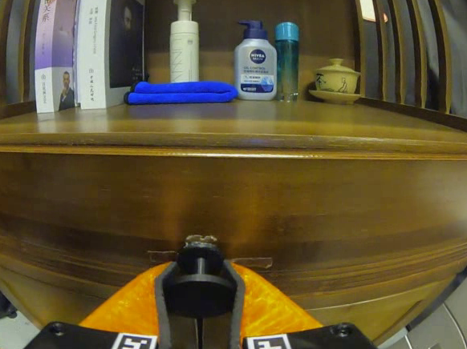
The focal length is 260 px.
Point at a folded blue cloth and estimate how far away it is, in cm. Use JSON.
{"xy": [180, 93], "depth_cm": 30.7}
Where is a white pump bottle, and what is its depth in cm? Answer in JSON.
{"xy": [184, 41], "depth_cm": 33.4}
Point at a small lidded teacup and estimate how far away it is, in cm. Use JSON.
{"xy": [335, 81], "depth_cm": 34.6}
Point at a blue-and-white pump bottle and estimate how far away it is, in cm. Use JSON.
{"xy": [255, 65], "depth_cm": 33.9}
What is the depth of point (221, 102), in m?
0.32
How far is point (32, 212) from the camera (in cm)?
15.5
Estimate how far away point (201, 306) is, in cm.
11.0
